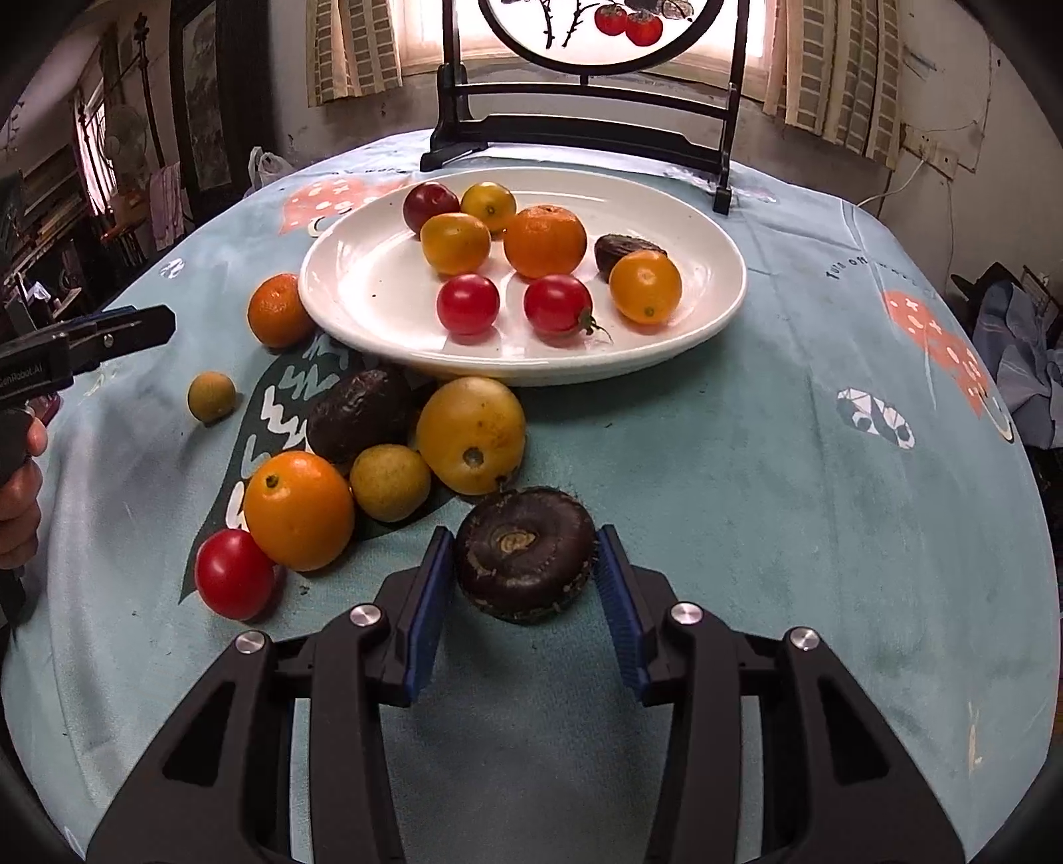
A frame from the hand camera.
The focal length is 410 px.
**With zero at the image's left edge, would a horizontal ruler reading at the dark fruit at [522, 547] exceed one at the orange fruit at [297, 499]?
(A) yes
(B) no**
(A)

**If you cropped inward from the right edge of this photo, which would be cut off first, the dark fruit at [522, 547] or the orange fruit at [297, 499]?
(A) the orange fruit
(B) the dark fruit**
(B)

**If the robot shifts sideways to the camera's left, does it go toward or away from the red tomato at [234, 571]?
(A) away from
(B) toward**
(B)

